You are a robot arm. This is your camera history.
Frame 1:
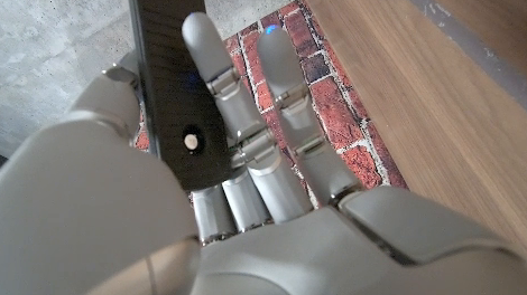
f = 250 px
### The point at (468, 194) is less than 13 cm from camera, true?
No.

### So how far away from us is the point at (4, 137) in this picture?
Roughly 99 cm.

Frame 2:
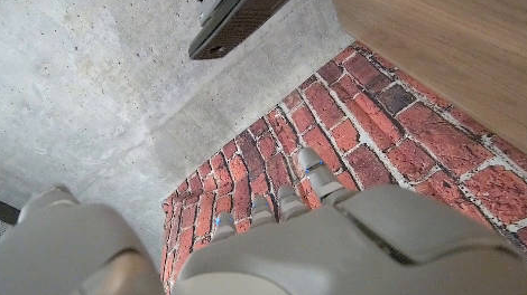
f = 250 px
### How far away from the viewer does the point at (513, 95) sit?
I'd estimate 41 cm.

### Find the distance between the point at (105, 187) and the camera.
104 cm.

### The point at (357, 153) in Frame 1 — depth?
I'd say 52 cm.

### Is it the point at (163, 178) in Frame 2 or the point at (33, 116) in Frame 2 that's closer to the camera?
The closer one is the point at (33, 116) in Frame 2.

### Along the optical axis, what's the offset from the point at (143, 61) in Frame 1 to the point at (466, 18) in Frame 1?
by 14 cm

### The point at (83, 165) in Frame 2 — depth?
Maybe 95 cm.

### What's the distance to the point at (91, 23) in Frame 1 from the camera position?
It's 77 cm away.

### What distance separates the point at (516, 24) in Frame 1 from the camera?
Approximately 20 cm.

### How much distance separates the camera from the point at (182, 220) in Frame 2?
That's 82 cm.

